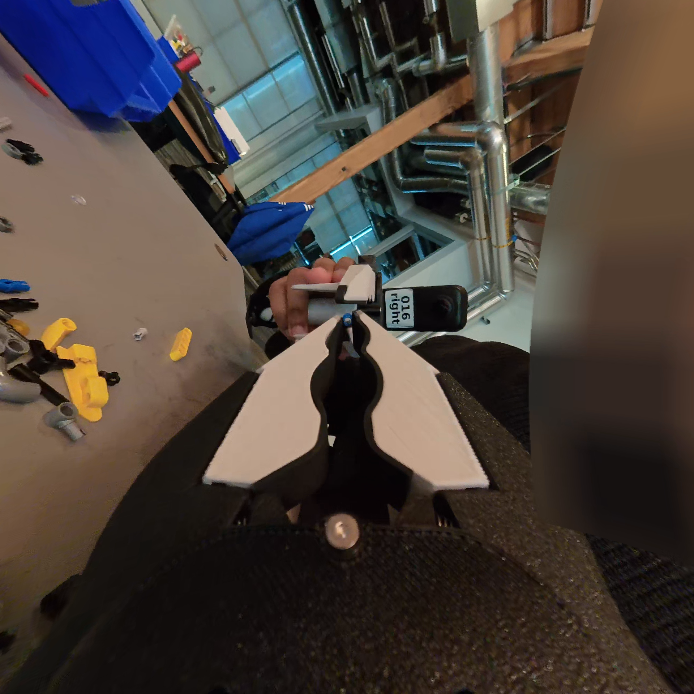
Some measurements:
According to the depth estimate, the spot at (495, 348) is 14.6 inches from the camera.
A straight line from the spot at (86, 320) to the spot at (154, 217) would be 9.0 inches long.
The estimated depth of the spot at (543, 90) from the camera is 97.6 inches.
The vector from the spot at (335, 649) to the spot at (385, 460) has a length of 1.3 inches.
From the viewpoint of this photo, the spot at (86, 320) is 6.5 inches away.
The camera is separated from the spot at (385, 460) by 2.7 inches.
